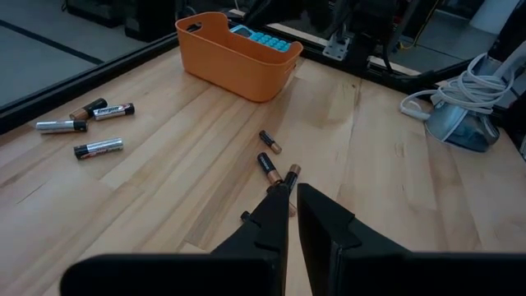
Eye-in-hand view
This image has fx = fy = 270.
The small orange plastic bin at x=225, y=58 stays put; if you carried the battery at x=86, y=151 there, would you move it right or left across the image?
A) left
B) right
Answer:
B
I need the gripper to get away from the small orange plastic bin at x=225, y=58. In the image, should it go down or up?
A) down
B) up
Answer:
A
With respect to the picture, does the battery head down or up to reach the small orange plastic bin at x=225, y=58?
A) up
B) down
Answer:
A
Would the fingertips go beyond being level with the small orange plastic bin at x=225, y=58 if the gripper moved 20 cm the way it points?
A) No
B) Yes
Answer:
A
